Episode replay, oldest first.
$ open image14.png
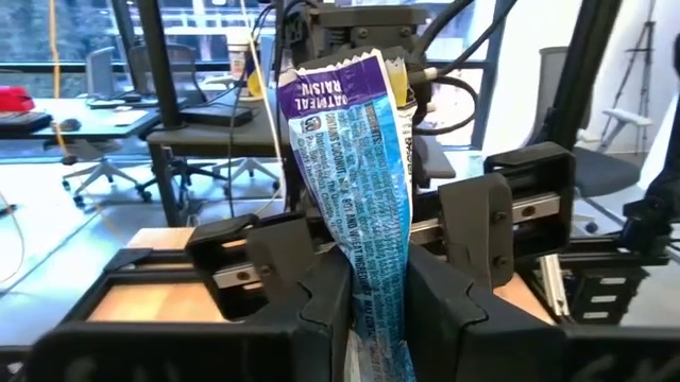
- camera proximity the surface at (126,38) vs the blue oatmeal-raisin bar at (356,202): the blue oatmeal-raisin bar at (356,202)
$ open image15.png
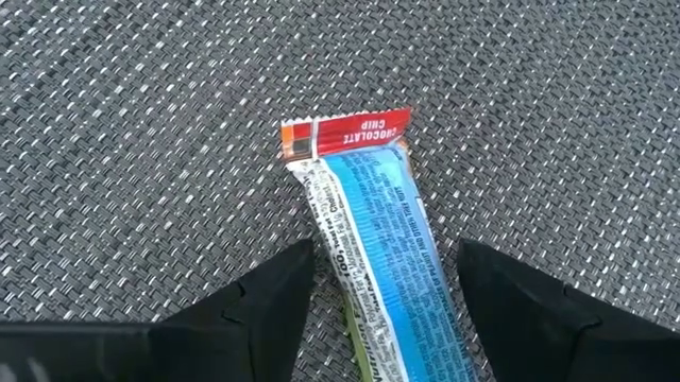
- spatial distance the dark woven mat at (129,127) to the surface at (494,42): 0.4 feet
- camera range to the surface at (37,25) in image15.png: 0.3 feet
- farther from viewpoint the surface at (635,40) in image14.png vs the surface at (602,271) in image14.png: the surface at (635,40) in image14.png
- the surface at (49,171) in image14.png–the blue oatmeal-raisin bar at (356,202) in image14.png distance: 12.7 feet
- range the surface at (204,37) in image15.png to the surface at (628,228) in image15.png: 0.5 feet
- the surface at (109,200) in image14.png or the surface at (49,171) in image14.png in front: the surface at (109,200) in image14.png
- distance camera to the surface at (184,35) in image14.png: 9.7 feet
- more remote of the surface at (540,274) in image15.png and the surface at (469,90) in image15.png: the surface at (469,90) in image15.png
